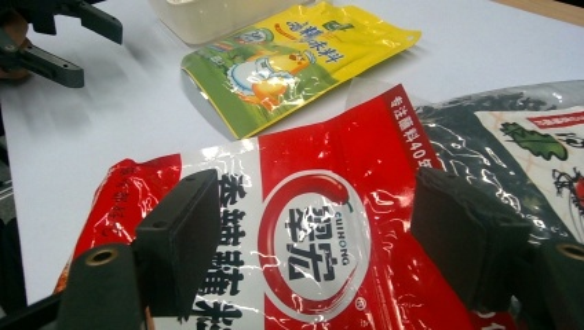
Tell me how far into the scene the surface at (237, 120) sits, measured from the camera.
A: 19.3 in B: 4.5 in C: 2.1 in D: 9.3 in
D
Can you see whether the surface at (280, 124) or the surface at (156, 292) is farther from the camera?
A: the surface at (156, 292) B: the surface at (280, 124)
B
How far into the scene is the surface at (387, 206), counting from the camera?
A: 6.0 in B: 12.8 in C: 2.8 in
A
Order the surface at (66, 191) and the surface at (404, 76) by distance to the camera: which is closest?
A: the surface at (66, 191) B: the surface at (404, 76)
A
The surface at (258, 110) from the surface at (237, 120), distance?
0.7 in
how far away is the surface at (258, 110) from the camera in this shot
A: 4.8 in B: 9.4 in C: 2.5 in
B
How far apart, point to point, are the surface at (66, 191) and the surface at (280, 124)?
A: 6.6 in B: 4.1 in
A
